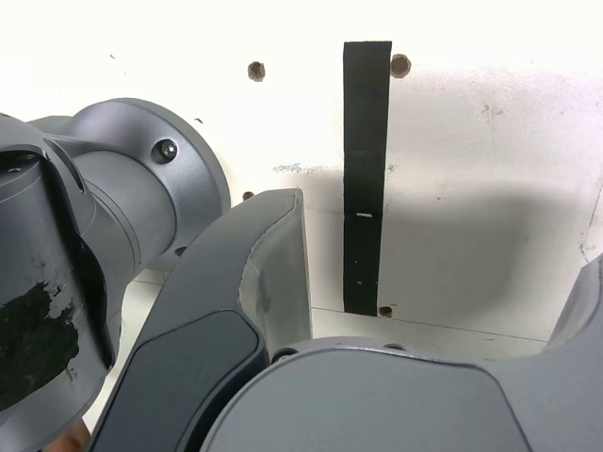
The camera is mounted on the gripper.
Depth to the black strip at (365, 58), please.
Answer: 15.6 centimetres.
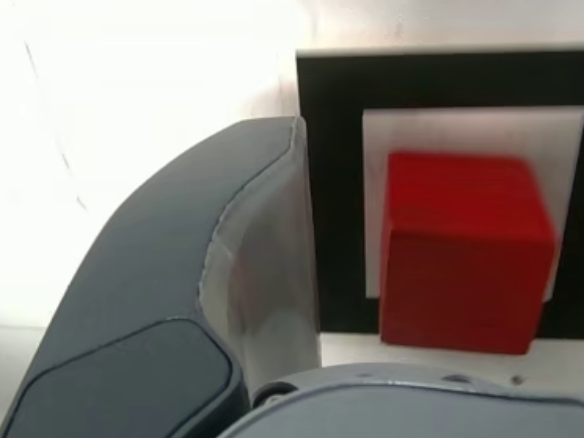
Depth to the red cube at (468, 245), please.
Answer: 14.9 centimetres.
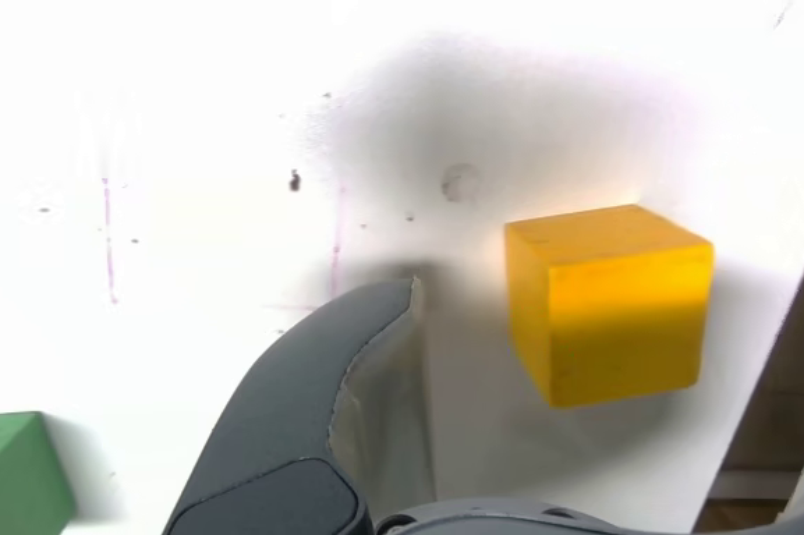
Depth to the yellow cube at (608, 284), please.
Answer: 13.0 centimetres.
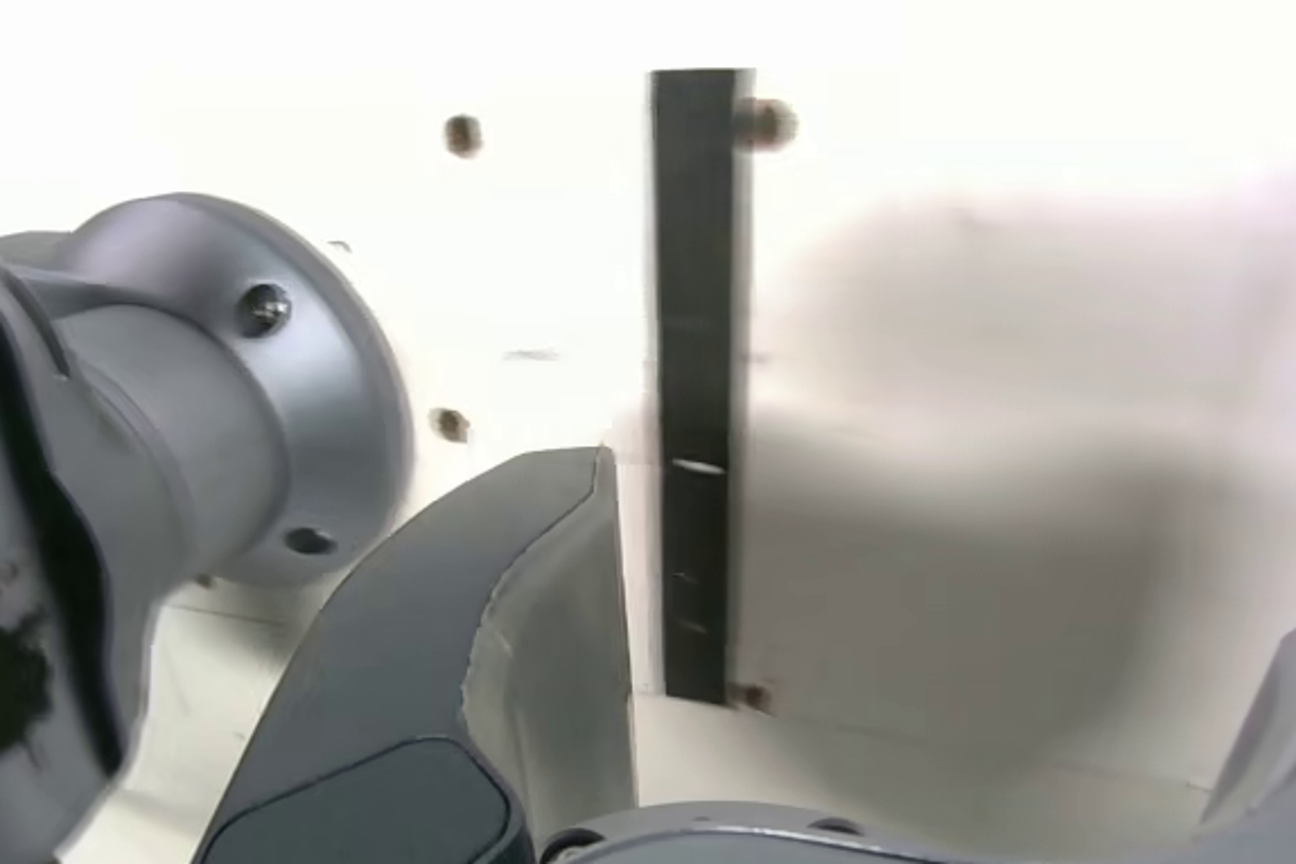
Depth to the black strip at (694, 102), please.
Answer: 16.7 centimetres.
